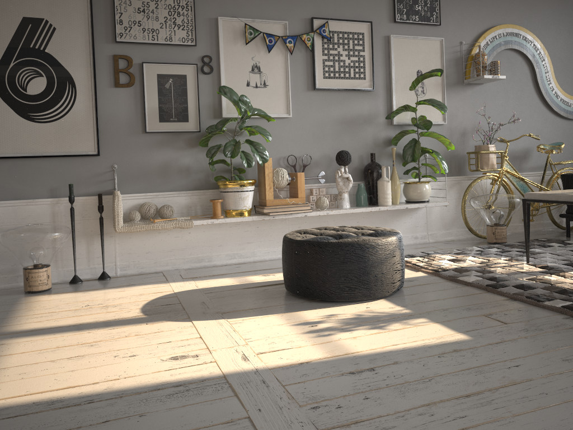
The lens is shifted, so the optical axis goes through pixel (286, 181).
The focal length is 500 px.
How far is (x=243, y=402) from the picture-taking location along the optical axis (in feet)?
5.17

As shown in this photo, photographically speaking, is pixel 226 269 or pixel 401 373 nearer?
pixel 401 373

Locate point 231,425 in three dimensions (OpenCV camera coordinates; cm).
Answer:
(-16, 71, 144)

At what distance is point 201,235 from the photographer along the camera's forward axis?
3887 mm

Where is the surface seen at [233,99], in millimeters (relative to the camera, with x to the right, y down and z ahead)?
(-379, -582, 3548)

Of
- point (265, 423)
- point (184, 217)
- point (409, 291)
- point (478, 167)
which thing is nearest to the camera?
point (265, 423)

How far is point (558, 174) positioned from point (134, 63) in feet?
13.5

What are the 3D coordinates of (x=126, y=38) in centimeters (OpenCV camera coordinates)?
(-118, -105, 366)

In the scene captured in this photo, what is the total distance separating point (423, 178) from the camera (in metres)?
4.57

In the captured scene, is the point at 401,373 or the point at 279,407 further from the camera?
the point at 401,373

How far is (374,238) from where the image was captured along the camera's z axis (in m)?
2.72

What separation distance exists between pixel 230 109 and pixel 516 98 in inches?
116

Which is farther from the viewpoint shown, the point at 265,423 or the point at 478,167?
the point at 478,167

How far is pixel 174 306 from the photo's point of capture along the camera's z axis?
9.04ft

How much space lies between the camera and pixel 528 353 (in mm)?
1890

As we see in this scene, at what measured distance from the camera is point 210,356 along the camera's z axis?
1.98m

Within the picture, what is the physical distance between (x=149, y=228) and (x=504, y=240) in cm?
298

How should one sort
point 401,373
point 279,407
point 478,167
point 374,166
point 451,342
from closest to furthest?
point 279,407
point 401,373
point 451,342
point 374,166
point 478,167

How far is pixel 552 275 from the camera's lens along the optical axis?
3013mm

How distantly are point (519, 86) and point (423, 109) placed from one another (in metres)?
1.20

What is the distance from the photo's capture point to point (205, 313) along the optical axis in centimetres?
258

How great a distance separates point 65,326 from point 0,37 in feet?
6.93

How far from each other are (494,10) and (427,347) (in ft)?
13.1
